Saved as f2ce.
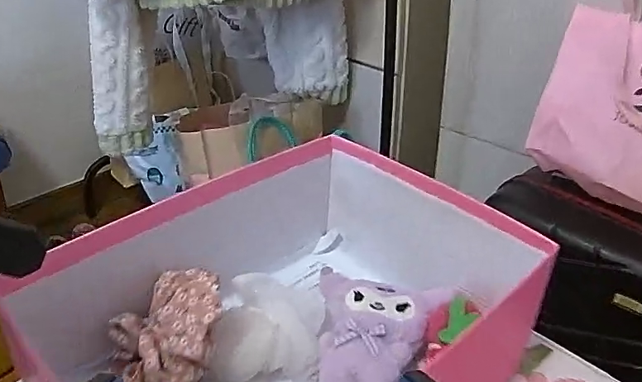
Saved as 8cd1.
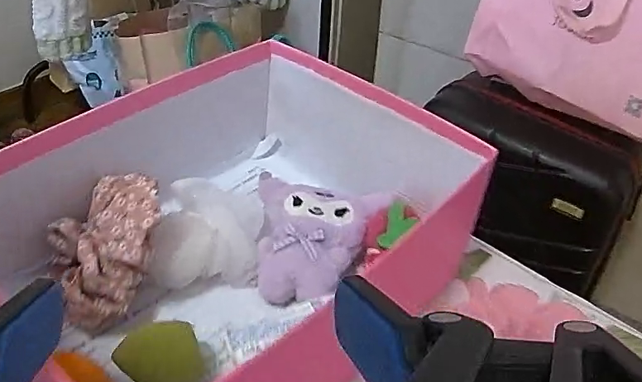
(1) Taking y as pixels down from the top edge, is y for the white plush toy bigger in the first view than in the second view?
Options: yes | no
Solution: yes
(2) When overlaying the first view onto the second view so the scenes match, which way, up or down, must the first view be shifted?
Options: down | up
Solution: up
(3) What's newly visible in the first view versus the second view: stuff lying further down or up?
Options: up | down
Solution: up
